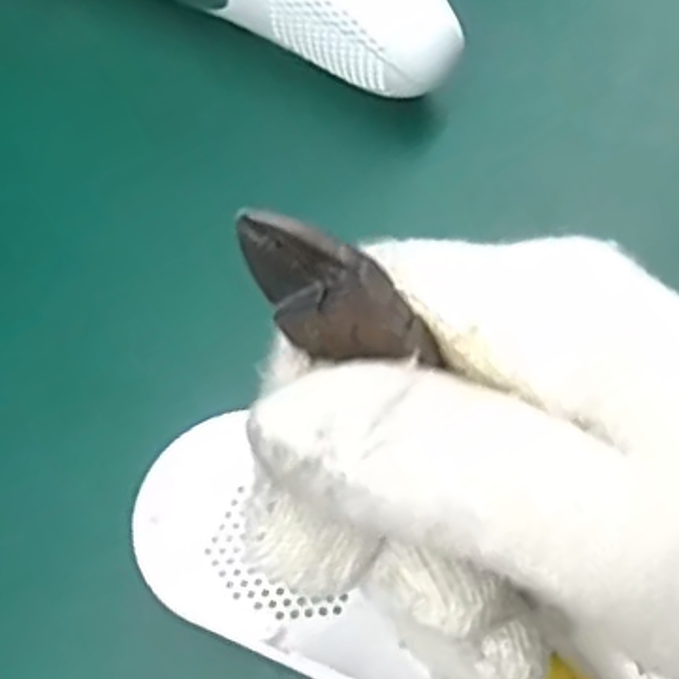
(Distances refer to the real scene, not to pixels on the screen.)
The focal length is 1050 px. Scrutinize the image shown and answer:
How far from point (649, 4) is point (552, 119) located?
0.06 metres

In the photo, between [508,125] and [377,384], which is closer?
[377,384]

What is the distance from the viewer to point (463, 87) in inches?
12.76

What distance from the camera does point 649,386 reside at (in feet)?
0.57

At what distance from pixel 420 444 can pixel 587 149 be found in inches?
6.77

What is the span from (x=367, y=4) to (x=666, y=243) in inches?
4.42

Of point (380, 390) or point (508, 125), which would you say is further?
point (508, 125)

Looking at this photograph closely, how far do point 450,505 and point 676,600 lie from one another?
38 millimetres

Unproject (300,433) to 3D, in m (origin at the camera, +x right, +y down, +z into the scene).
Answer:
(-0.006, 0.014, 0.167)

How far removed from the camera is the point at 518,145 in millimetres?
317

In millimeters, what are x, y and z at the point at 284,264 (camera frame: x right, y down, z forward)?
(-9, -13, 176)

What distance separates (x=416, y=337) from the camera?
0.598 feet

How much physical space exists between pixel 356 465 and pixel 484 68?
192mm

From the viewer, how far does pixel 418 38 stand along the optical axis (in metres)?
0.28

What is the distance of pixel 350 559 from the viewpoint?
0.619 feet

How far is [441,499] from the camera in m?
0.17

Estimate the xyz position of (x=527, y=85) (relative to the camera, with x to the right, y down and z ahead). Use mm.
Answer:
(59, -79, 320)

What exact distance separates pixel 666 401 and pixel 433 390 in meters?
0.04

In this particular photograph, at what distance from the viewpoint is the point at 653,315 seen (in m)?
0.19

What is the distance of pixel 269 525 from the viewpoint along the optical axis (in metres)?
0.19
